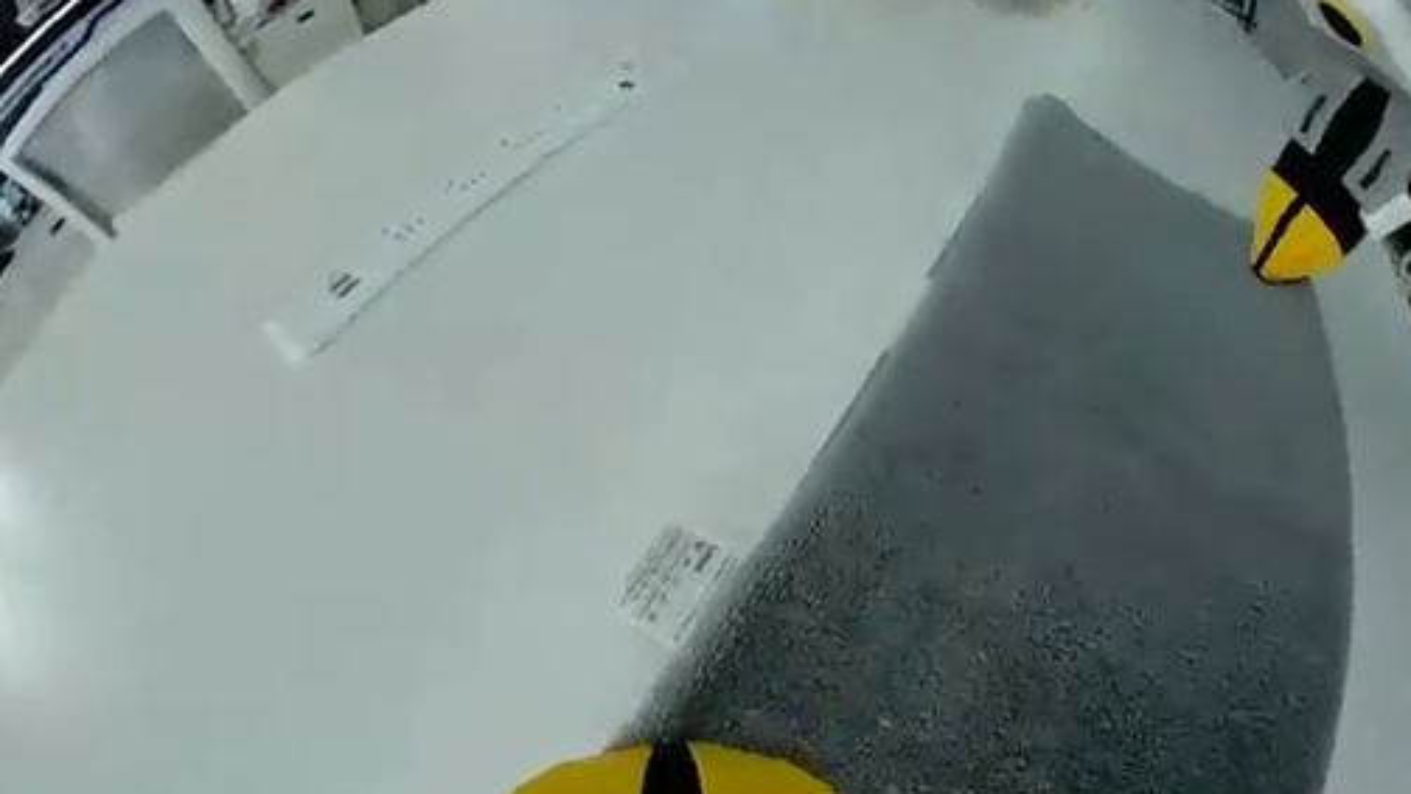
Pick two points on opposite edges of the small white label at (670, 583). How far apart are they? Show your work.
True size ≈ 2.9 cm
Edge pixels: (640, 628), (704, 535)
Size in pixels = √((704 - 640)² + (628 - 535)²) = 113 px
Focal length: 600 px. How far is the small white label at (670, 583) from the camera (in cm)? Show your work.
Distance = focal length × true size / size in pixels = 600 × 2.9 / 113 = 15.4 cm
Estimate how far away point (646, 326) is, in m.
0.20
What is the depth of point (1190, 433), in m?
0.14
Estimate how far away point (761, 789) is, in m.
0.09
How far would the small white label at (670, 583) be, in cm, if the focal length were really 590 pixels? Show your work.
Distance = focal length × true size / size in pixels = 590 × 2.9 / 113 = 15.1 cm
